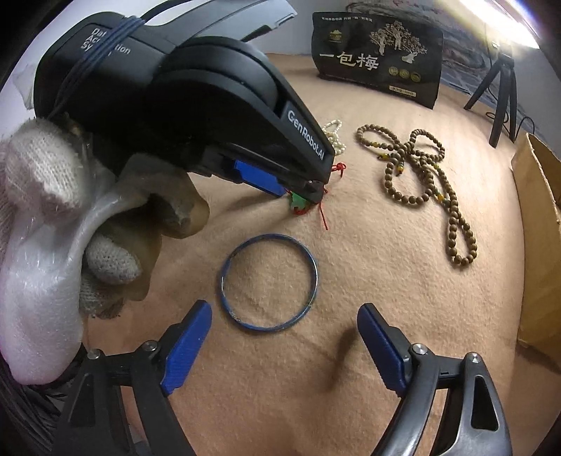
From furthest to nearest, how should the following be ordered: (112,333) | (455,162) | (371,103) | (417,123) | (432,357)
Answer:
(371,103) > (417,123) > (455,162) > (112,333) > (432,357)

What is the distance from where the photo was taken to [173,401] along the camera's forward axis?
108mm

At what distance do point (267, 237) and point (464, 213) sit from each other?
6.84 inches

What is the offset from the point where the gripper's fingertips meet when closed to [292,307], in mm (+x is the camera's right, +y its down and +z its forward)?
(5, 4, 3)

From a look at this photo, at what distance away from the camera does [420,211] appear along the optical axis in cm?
14.6

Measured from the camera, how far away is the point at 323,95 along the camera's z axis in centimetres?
27.4

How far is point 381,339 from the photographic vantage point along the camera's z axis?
0.079m

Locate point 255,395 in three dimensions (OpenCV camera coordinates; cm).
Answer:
(-1.7, 9.2, 10.8)

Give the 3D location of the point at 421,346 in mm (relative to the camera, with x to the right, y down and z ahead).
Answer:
(57, 41, 67)

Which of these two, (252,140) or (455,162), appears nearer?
(252,140)

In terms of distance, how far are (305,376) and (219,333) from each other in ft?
0.205

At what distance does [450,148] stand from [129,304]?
37.9 cm

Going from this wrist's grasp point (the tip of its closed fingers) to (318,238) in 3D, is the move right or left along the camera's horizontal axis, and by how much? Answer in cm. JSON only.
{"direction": "right", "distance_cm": 2.4}

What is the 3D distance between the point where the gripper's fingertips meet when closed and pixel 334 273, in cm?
3.8

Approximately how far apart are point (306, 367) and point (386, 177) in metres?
0.155

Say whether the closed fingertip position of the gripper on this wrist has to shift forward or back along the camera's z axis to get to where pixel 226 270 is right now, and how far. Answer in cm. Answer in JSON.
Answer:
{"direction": "forward", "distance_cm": 2.4}

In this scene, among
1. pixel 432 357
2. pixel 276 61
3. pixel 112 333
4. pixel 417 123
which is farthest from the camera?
pixel 276 61

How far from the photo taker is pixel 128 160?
0.192 feet

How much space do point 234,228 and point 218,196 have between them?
0.139 feet

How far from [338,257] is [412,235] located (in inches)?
2.34

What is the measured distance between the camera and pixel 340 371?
0.107 metres

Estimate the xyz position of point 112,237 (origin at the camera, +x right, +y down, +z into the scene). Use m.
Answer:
(-0.062, -0.002, 0.060)

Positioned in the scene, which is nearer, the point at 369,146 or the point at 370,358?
the point at 370,358

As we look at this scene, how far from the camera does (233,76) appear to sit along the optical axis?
0.040m

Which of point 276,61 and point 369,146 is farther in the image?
point 276,61

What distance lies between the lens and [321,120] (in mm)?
232

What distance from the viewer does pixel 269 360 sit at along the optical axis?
11.8 centimetres
